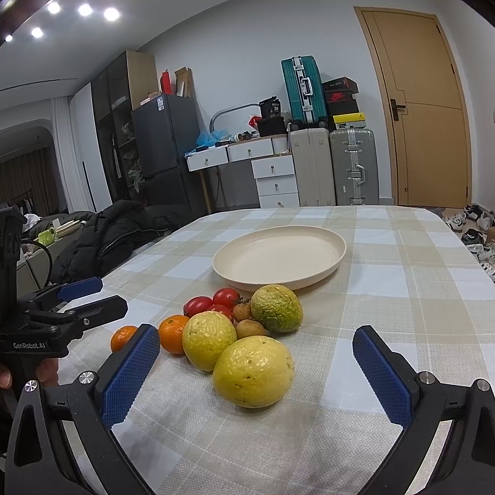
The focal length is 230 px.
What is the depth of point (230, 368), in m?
0.143
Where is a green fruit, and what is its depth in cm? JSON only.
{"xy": [276, 307], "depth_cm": 21.2}
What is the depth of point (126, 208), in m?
0.858
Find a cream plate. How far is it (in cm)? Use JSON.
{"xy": [280, 255], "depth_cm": 38.6}
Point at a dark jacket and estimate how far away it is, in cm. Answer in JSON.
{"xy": [120, 229], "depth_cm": 79.2}
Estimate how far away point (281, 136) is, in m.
1.767
